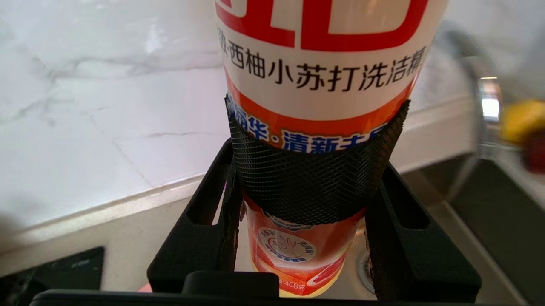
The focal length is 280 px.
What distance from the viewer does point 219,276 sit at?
6.6cm

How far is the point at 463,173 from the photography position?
0.63 meters

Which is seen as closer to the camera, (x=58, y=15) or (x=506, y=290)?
(x=58, y=15)

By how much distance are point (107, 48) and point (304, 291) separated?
348mm

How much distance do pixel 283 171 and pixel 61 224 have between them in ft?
2.10

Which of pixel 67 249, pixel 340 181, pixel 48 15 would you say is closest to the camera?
pixel 340 181

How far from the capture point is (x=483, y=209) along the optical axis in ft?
2.04

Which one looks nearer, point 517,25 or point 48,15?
point 48,15

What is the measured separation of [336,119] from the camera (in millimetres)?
65

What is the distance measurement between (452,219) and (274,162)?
0.79 metres

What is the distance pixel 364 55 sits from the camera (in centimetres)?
5.5

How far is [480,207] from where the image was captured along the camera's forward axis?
62.8 cm

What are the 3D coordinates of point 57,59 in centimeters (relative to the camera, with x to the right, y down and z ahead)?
(-25.1, -11.4, 32.0)

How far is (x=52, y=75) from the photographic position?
13.09 inches

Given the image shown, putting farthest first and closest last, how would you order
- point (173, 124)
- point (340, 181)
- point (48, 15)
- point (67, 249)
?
point (67, 249)
point (173, 124)
point (48, 15)
point (340, 181)

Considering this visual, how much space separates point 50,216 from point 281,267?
60.0 centimetres

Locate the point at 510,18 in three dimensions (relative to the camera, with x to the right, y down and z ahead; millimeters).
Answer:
(412, -241, 475)

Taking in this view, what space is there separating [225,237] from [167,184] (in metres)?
0.50

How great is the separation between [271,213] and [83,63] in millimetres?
356

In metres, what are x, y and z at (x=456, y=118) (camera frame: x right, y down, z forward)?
(0.424, -0.088, 0.632)

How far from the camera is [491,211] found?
599 mm

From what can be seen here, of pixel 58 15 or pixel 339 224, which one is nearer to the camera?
pixel 339 224

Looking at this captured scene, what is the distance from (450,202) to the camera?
0.71 meters
